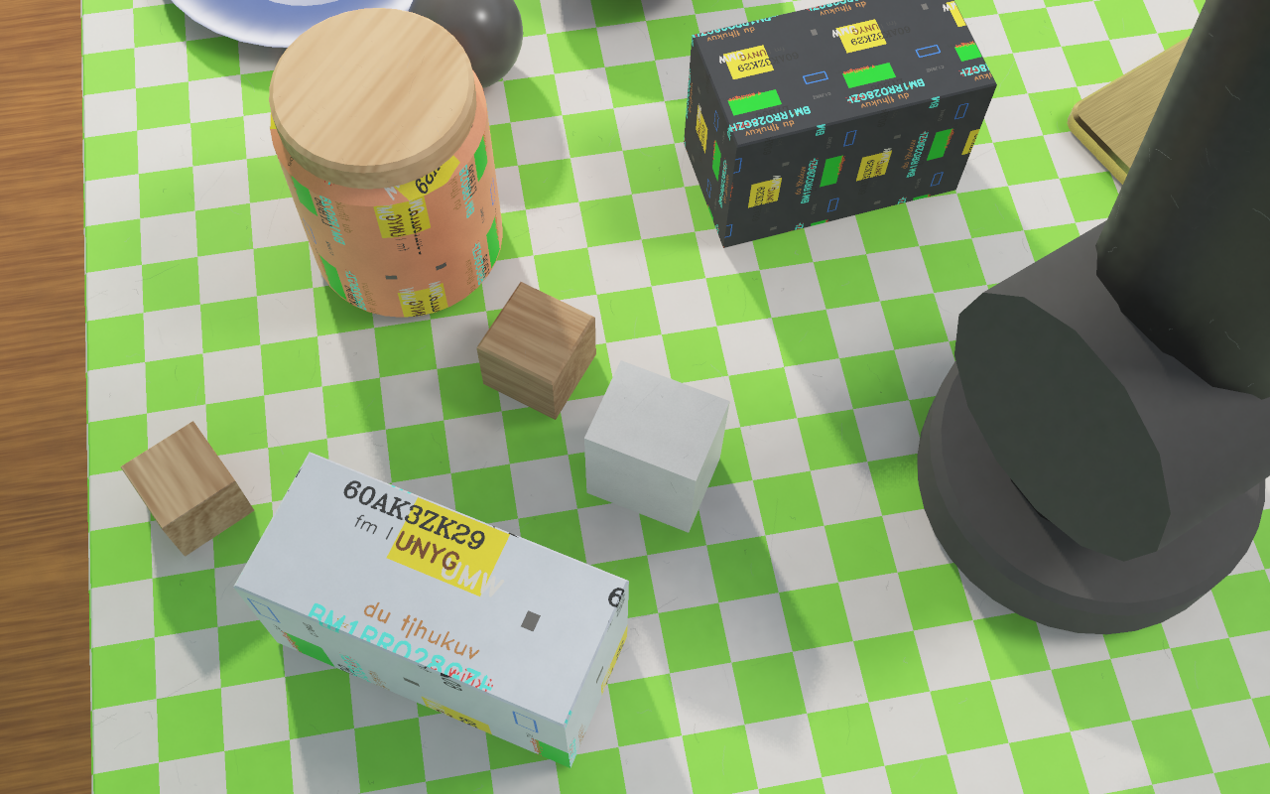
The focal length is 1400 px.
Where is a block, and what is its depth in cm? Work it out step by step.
Pixel: (537, 349)
Opposite edges: (513, 397), (561, 301)
Size in the image = √((561 - 513)² + (397 - 301)²) = 107 px
True size ≈ 4.8 cm
Depth = focal length · true size / size in the image = 1400 · 4.8 / 107 = 62.8 cm
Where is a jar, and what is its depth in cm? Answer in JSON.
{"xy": [388, 160], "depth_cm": 54.2}
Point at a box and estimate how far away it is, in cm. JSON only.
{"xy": [438, 607], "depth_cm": 50.8}
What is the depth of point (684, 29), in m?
0.720
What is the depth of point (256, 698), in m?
0.569
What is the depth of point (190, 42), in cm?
71.2
